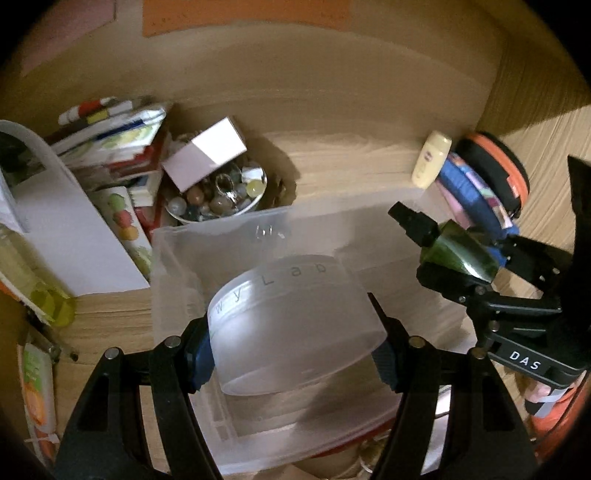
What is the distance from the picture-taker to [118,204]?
135 mm

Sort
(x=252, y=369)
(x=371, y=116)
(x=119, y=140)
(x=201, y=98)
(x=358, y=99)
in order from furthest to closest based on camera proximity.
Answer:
(x=371, y=116) → (x=358, y=99) → (x=201, y=98) → (x=119, y=140) → (x=252, y=369)

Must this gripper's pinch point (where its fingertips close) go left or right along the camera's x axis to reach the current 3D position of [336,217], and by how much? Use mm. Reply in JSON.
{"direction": "right", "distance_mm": 36}

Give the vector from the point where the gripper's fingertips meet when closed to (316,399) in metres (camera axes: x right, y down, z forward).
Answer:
(0.017, 0.093, 0.018)

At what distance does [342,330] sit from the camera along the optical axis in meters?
0.067

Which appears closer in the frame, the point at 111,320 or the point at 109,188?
the point at 109,188

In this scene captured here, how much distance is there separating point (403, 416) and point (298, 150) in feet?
0.932

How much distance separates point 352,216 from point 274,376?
16.2 centimetres

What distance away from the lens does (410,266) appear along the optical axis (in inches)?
9.33

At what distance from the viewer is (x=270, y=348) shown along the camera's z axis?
0.207 feet

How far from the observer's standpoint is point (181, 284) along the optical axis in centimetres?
16.5

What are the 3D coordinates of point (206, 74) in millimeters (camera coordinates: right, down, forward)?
(-88, -163, 168)

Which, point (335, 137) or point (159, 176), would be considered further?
point (335, 137)

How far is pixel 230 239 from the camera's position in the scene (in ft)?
0.564

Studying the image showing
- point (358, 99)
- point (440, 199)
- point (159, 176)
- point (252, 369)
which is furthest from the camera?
point (440, 199)

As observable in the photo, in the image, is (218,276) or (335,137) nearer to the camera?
(218,276)

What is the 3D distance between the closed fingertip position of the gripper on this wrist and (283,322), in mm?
64

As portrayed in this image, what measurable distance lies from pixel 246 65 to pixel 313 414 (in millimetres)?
319

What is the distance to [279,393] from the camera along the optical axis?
0.150m

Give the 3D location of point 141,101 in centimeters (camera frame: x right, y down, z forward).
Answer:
(-14.0, -12.5, 14.2)

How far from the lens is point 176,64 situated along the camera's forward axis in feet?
0.484

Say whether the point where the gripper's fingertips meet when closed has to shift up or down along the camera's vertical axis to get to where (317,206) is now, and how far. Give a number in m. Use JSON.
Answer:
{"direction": "up", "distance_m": 0.060}

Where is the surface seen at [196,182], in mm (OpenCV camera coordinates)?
(-88, -51, 184)

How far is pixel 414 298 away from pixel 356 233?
3.75 inches

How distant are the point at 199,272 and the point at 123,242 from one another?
7.7cm

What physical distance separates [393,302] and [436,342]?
6.6 cm

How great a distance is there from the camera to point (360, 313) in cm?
7.4
